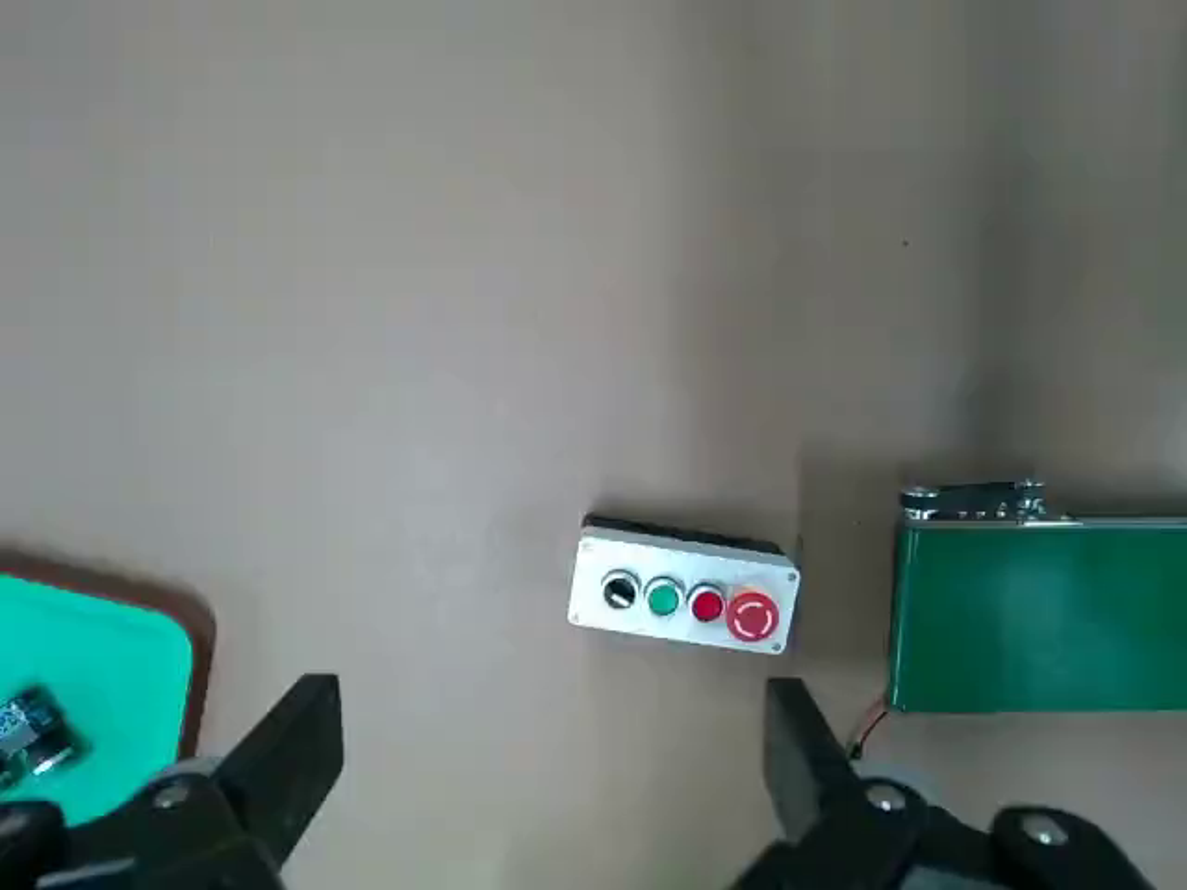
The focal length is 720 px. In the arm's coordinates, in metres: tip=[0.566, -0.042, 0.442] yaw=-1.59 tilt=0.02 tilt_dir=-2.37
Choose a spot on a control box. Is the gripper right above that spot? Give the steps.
Control box: at (661, 583)
Where the gripper would land: (586, 439)
Error right in the image ~ 0.056 m
Error up in the image ~ -0.101 m
Image right, in the arm's axes = (cos(yaw), sin(yaw)) = (cos(-1.59), sin(-1.59)) = (-0.019, -1.000)
Image up, in the arm's axes = (-sin(yaw), cos(yaw)) = (1.000, -0.019)
Move = error right * image right + error up * image up = 0.056 * (-0.019, -1.000) + (-0.101) * (1.000, -0.019) = (-0.102, -0.054) m
New position = tip + move = (0.566, -0.042) + (-0.102, -0.054) = (0.464, -0.096) m
Length of the move = sqrt((-0.102)**2 + (-0.054)**2) = 0.115 m
Lined up (within 0.02 m)? 0.115 >= 0.02, so no
